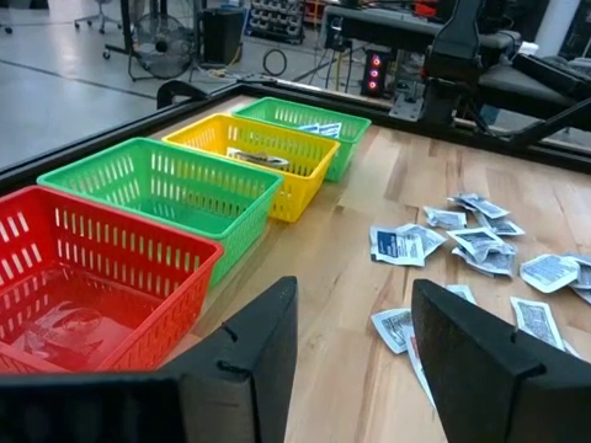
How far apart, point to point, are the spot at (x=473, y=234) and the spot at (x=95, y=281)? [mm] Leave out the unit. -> 341
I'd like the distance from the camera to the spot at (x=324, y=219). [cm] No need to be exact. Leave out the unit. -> 41
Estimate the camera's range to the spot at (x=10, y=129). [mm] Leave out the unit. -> 2618
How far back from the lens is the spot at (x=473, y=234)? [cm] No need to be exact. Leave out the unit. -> 39
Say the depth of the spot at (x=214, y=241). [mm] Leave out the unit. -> 260
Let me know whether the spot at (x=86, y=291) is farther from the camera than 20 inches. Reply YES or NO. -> NO
